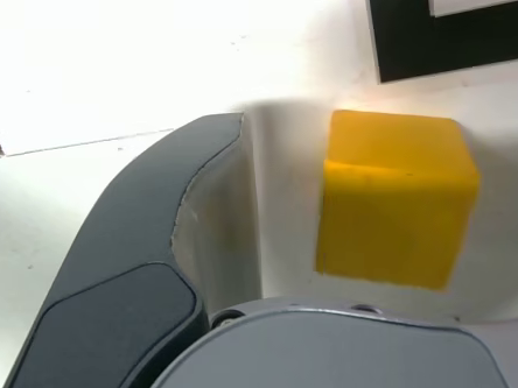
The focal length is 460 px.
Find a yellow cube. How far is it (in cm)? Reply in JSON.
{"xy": [400, 171], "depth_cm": 12.1}
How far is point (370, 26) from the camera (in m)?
0.143
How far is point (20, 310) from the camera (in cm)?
25.1
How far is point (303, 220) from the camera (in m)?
0.183
